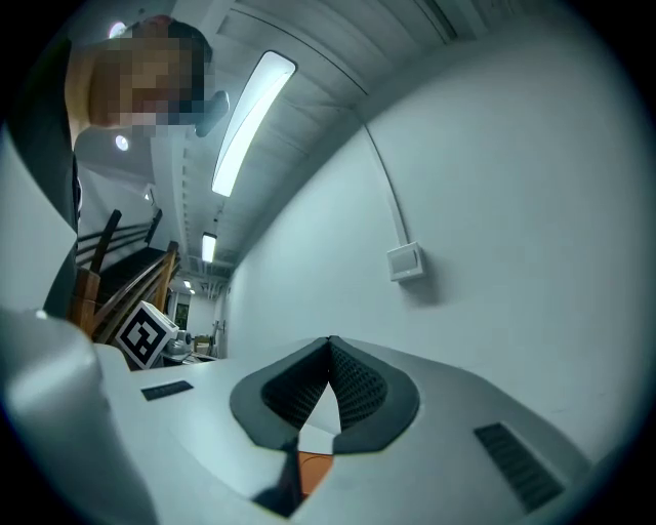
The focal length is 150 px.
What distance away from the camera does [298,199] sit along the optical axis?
1124 millimetres

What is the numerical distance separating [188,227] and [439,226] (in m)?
3.347

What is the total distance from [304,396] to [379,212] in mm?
547

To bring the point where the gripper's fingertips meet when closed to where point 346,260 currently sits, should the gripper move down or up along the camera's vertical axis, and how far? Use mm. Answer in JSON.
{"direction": "up", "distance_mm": 57}

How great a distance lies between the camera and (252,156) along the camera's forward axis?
1237mm

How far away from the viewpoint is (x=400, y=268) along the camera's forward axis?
0.377 meters

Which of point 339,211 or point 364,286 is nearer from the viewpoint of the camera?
point 364,286

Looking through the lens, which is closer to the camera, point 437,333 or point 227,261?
point 437,333

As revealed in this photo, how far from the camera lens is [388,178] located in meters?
0.515

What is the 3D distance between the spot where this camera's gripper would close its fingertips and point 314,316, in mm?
595

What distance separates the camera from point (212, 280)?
391.1cm

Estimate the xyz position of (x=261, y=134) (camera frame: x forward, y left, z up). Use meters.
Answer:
(1.052, 0.570, 1.095)

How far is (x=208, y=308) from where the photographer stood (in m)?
4.170

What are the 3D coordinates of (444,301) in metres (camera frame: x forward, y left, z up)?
(0.311, -0.274, -0.095)

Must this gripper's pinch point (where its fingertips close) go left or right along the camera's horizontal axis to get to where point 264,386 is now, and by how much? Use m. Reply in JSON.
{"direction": "left", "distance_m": 0.021}

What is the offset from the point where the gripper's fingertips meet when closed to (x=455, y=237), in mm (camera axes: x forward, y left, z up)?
(212, -322, 114)

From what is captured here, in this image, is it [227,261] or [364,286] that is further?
[227,261]

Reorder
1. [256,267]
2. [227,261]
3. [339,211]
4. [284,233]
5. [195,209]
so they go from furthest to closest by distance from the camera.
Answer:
[227,261], [195,209], [256,267], [284,233], [339,211]

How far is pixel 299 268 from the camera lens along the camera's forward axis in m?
0.861

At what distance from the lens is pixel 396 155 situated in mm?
506

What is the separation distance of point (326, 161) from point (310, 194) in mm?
254

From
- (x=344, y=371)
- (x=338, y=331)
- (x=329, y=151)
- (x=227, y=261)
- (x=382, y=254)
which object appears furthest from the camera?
(x=227, y=261)

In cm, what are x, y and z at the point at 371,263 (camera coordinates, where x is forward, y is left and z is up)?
(50.2, -14.3, -0.3)

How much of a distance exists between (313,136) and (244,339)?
213.1 cm

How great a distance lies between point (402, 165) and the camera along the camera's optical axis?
1.569 ft

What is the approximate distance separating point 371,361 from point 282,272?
1.024 m

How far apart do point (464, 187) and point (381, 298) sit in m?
0.395
